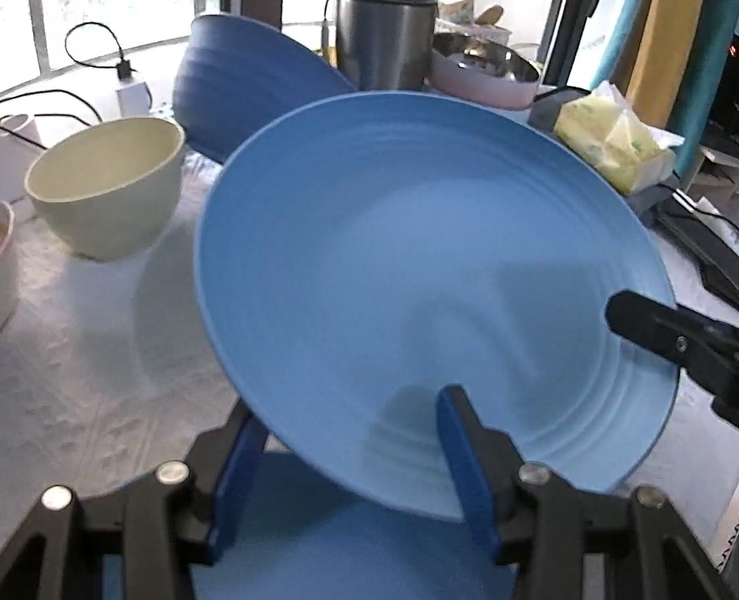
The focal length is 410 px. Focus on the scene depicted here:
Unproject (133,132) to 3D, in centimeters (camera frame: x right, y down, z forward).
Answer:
(-18.1, -12.9, 26.0)

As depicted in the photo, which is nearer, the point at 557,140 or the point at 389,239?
the point at 389,239

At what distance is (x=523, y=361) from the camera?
149 mm

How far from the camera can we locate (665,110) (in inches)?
30.22

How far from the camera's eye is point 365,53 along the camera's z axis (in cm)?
29.5

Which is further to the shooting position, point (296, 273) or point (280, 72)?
point (280, 72)

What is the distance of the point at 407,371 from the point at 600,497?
79 millimetres

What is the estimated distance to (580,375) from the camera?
0.143 m

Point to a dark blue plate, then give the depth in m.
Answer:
[246,83], 0.223 m

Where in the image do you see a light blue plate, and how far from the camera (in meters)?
(420, 290), 0.158 meters

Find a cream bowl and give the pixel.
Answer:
(112, 183)

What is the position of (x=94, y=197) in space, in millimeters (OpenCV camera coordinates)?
(-153, -57, 187)

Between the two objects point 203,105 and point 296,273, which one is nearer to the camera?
point 296,273

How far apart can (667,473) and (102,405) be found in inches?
12.78

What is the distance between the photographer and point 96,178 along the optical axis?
259 mm

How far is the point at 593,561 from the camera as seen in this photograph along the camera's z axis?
153 millimetres

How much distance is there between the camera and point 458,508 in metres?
0.093

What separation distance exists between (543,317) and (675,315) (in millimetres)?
57

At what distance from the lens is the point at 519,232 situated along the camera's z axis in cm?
18.1

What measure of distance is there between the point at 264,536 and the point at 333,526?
30 millimetres
